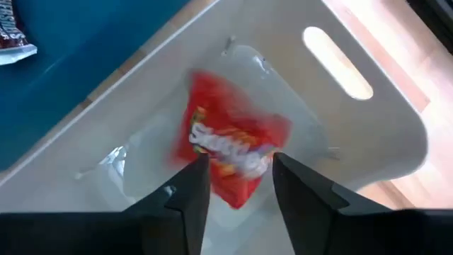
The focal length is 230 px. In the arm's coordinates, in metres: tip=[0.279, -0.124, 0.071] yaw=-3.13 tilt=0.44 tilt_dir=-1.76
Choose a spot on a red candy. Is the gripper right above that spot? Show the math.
Red candy: at (226, 142)
Going straight down, the gripper lands at: (234, 158)
Offset right in the image ≈ -0.005 m
Offset up in the image ≈ 0.011 m
Image right, in the arm's axes = (cos(yaw), sin(yaw)) = (cos(-3.13), sin(-3.13)) = (-1.000, -0.012)
Image up, in the arm's axes = (-sin(yaw), cos(yaw)) = (0.012, -1.000)
Move = offset right * image right + offset up * image up = -0.005 * (-1.000, -0.012) + 0.011 * (0.012, -1.000) = (0.005, -0.011) m
Target = tip + move = (0.279, -0.124) + (0.005, -0.011) = (0.284, -0.135) m
Distance to move = sqrt(0.005^2 + (-0.011)^2) = 0.012 m
Lined up (within 0.02 m)? 0.012 < 0.02, so yes
